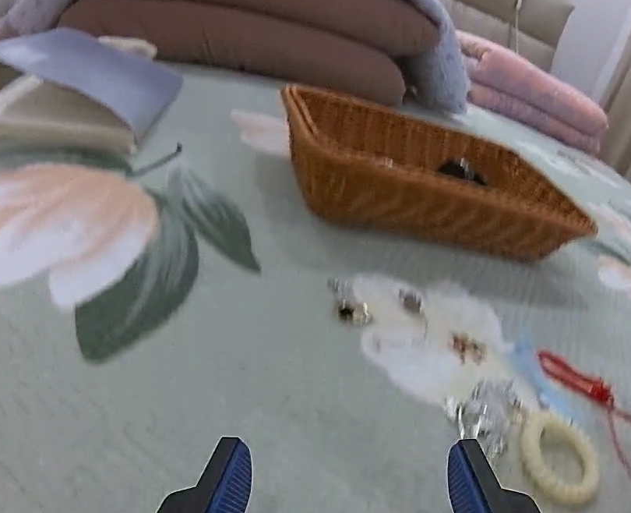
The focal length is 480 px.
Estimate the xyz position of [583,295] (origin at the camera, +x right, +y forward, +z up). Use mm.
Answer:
(254, 407, -31)

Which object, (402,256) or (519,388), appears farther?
(402,256)

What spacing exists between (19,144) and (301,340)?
0.300 meters

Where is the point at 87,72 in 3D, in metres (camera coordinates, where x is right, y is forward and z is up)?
(-0.219, 0.403, 0.182)

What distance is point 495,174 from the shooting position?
1.718 feet

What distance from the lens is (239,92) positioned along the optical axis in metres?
0.633

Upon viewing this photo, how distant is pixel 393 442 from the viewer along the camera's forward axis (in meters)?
0.199

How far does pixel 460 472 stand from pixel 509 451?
0.447ft

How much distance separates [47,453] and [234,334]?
0.108 metres

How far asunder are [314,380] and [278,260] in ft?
0.321

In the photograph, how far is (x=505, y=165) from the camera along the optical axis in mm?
520

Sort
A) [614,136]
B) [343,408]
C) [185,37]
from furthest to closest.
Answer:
1. [614,136]
2. [185,37]
3. [343,408]

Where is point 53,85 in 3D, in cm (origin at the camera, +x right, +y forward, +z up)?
(-28.2, 44.1, 19.2)

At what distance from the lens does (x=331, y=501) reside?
0.166m

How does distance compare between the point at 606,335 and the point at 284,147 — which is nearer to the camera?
the point at 606,335

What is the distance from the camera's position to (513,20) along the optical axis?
185.1cm

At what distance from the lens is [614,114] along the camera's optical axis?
6.914 feet

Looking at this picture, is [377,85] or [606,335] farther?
[377,85]

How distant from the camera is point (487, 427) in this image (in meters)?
0.221

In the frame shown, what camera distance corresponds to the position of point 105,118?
38.4cm

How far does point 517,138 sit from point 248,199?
100.3cm

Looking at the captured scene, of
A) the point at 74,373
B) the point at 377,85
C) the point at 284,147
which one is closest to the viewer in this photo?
the point at 74,373

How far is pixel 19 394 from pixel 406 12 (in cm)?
85.0
